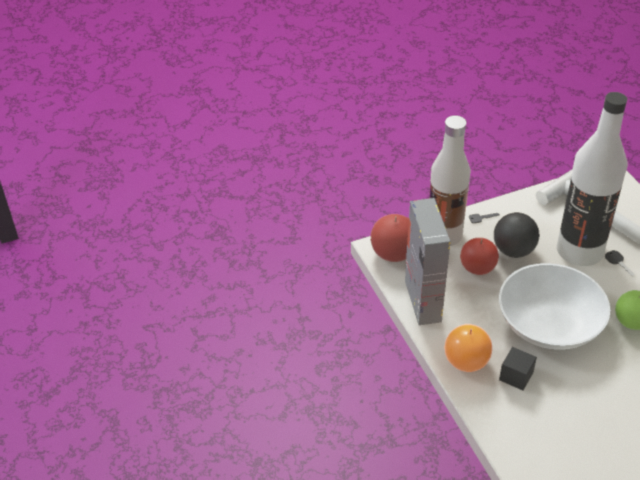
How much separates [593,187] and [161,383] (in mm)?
1111

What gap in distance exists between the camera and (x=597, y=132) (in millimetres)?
1430

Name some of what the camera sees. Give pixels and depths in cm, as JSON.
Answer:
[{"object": "bottle", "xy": [451, 179], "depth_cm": 151.1}, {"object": "bowl", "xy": [554, 306], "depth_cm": 150.8}]

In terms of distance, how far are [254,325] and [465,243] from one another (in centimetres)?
85.3

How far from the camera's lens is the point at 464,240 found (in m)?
1.619

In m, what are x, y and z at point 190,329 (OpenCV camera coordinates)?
(-0.299, 0.207, 2.286)

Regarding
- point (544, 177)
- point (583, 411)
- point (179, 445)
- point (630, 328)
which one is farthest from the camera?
point (544, 177)

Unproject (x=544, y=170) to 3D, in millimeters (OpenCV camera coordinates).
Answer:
(604, -187, 2662)

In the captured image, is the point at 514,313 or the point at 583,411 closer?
the point at 583,411

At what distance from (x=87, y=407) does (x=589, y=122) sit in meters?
1.594

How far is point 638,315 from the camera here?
1.441 metres

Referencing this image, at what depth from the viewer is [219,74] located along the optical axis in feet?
9.852

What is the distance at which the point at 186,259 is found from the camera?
2.447 m

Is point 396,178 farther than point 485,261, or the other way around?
point 396,178

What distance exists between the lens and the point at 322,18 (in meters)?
3.215

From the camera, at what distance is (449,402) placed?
140.1cm

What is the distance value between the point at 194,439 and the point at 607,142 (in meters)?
1.091

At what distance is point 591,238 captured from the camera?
1.529m
